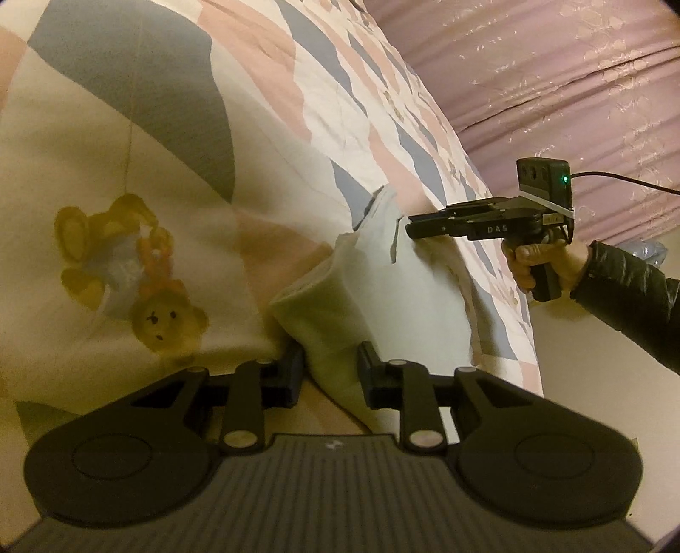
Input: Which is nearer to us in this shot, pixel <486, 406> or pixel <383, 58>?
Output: pixel <486, 406>
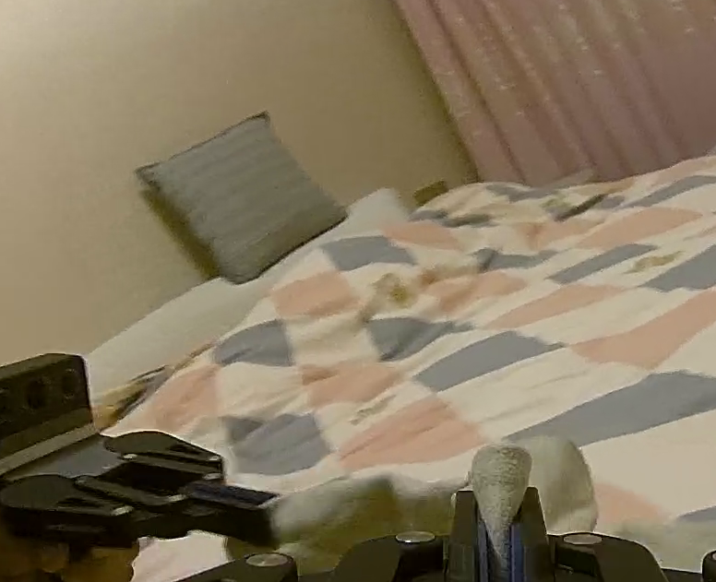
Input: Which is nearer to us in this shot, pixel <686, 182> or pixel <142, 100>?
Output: pixel <686, 182>
